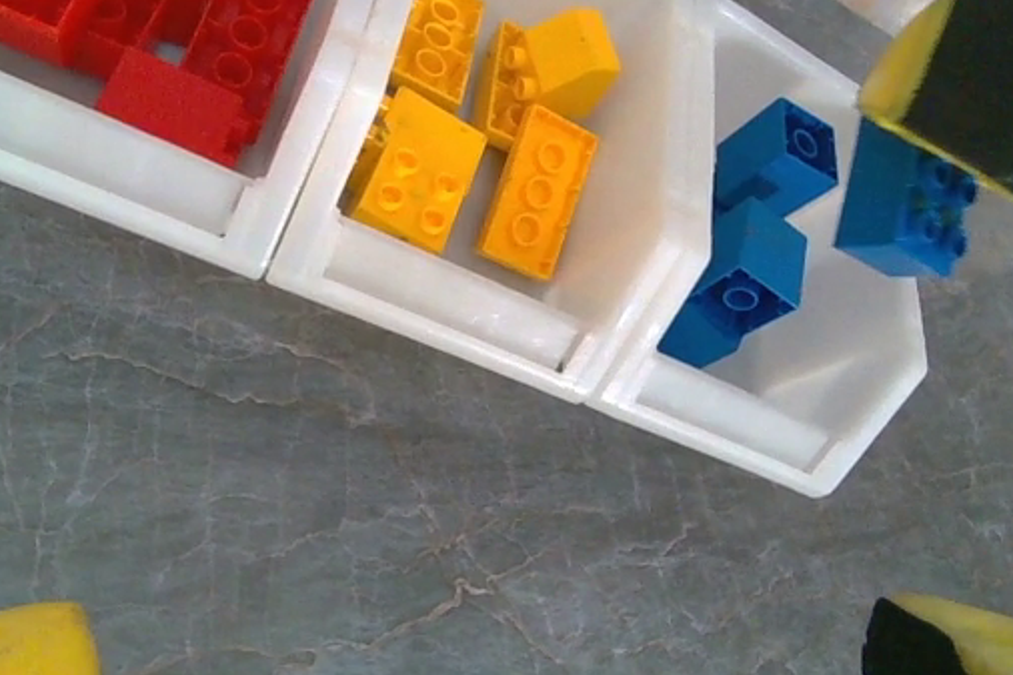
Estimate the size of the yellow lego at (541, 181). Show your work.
Physical size ≈ 6.6 cm
Opposite edges: (511, 269), (564, 119)
Size in the image = √((564 − 511)² + (269 − 119)²) = 159 px
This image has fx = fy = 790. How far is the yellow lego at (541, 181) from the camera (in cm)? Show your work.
Depth = focal length × physical size / size in the image = 790 × 6.6 / 159 = 32.8 cm
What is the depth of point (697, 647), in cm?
30.2
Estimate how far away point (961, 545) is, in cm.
39.8
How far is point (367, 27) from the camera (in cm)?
23.4
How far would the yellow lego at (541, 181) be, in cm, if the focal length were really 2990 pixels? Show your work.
Depth = focal length × physical size / size in the image = 2990 × 6.6 / 159 = 124.1 cm
